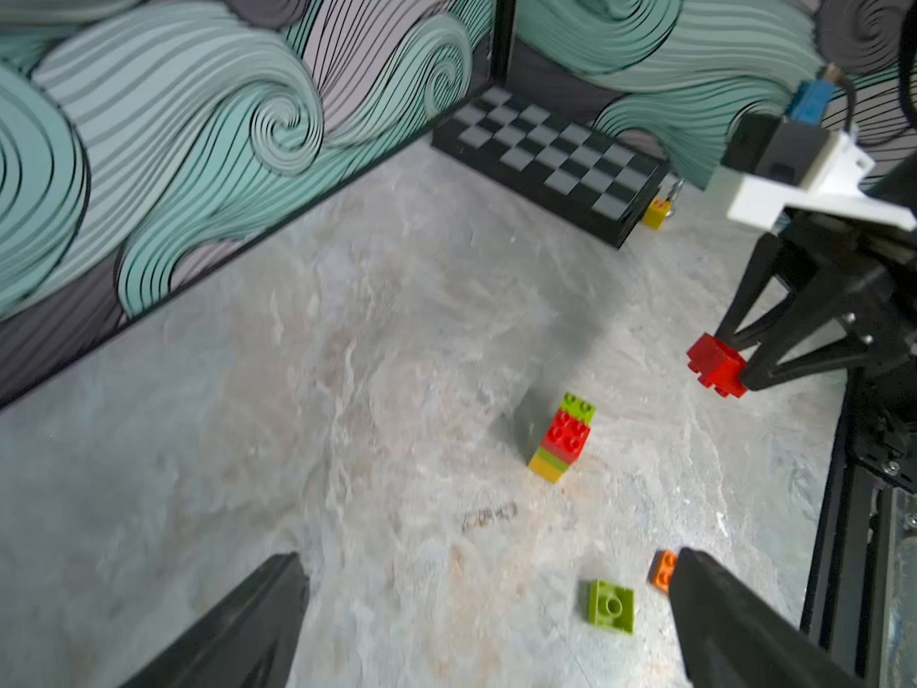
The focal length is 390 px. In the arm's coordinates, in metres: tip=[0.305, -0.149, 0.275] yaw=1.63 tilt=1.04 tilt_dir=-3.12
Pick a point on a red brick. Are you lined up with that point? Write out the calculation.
Red brick: at (710, 358)
Where the gripper would land, going straight down: (464, 600)
Offset right in the image ~ 0.169 m
Offset up in the image ~ 0.136 m
Image right, in the arm's axes = (cos(yaw), sin(yaw)) = (cos(1.63), sin(1.63)) = (-0.059, 0.998)
Image up, in the arm's axes = (-sin(yaw), cos(yaw)) = (-0.998, -0.059)
Move = offset right * image right + offset up * image up = 0.169 * (-0.059, 0.998) + 0.136 * (-0.998, -0.059) = (-0.146, 0.161) m
Goal = tip + move = (0.305, -0.149) + (-0.146, 0.161) = (0.159, 0.012) m
Length of the move = sqrt((-0.146)**2 + 0.161**2) = 0.217 m
Lined up (within 0.02 m)? 0.217 >= 0.02, so no
